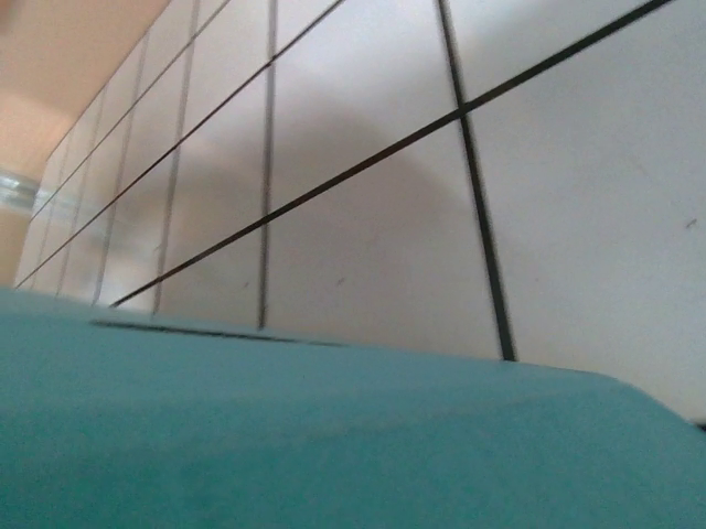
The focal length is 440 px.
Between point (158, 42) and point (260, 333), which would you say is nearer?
point (260, 333)

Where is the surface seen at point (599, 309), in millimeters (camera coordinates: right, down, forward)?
(56, 9, 99)

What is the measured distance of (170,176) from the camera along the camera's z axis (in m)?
0.290

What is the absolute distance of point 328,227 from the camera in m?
0.170

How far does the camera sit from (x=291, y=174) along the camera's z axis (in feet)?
0.642

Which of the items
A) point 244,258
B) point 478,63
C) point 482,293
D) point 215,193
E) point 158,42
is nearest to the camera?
point 482,293

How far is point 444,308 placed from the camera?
0.126 metres

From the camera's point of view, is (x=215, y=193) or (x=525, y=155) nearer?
(x=525, y=155)

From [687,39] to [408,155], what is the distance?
0.258ft

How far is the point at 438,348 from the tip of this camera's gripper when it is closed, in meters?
0.039

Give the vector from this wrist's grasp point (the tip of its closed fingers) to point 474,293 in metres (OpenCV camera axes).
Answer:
(0.032, -0.028, 0.027)

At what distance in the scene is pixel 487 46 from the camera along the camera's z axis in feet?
0.464

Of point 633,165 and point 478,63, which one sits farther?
point 478,63

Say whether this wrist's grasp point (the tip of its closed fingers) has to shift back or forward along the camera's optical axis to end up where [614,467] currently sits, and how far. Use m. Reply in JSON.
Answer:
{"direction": "back", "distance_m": 0.029}

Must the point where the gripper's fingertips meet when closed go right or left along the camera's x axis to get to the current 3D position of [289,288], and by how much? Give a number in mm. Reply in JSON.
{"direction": "left", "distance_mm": 27}

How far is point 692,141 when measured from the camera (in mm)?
96

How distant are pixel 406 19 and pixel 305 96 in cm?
5.8

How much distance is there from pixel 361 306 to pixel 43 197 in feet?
1.916

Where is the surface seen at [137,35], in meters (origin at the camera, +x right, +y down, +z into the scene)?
(-0.219, -0.237, 0.438)

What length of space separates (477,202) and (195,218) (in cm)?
17.4

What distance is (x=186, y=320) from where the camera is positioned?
0.731 feet

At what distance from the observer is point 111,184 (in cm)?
37.4

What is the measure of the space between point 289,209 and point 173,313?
96 millimetres

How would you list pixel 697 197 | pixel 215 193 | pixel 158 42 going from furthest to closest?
1. pixel 158 42
2. pixel 215 193
3. pixel 697 197

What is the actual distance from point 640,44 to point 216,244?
0.618ft

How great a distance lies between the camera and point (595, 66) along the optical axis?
115mm

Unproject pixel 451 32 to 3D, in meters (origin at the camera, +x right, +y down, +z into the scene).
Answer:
(0.035, -0.084, 0.154)
